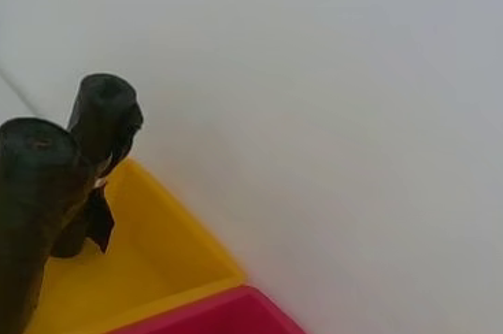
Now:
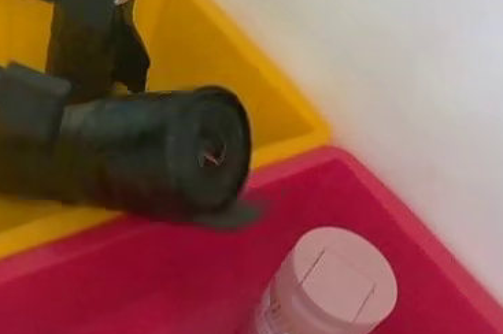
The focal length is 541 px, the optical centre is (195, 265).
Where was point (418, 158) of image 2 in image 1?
[303, 293]
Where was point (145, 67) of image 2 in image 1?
[110, 227]
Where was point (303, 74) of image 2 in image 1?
[224, 235]
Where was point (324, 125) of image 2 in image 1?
[240, 271]
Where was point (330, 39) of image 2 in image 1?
[242, 213]
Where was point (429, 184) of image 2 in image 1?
[311, 310]
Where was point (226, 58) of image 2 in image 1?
[169, 222]
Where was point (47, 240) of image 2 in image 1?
out of view
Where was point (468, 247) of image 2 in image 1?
out of view
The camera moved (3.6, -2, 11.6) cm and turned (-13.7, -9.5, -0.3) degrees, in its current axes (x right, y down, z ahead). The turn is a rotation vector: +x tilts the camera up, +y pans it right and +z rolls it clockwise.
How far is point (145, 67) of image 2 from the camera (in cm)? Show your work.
In image 1: (110, 227)
Lens distortion: small
Corrected for the turn = (110, 227) rotated by (13.7, 9.5, 0.3) degrees = (200, 93)
Disparity in x = 200 − 145 = 55 px
Pixels from centre = 200 − 195 = 5 px
Depth = (focal length × move right − pixels from centre × move ahead) ÷ disparity = (541 × 3.6 − 5 × 11.6) ÷ 55 = (1947.6 − 58) ÷ 55 = 1889.6 ÷ 55 = 34.4 cm
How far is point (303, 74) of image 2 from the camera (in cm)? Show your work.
In image 1: (224, 235)
Lens distortion: small
Corrected for the turn = (224, 235) rotated by (13.7, 9.5, 0.3) degrees = (320, 99)
Disparity in y = 99 − 74 = 25 px
Pixels from centre = 99 − 265 = -166 px
Depth = (focal length × move down − pixels from centre × move ahead) ÷ disparity = (541 × (-2) − (-166) × 11.6) ÷ 25 = (-1082 − (-1925.6)) ÷ 25 = 843.6 ÷ 25 = 33.7 cm
